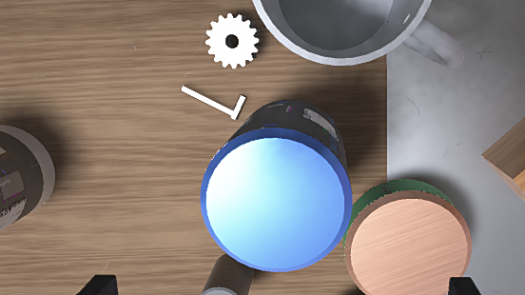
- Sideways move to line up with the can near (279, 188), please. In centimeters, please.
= left 0.9
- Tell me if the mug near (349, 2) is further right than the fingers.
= yes
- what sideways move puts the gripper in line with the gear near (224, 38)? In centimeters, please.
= left 4.8
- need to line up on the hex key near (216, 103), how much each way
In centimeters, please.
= left 5.9; up 2.5
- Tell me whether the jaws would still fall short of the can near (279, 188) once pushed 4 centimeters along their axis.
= yes
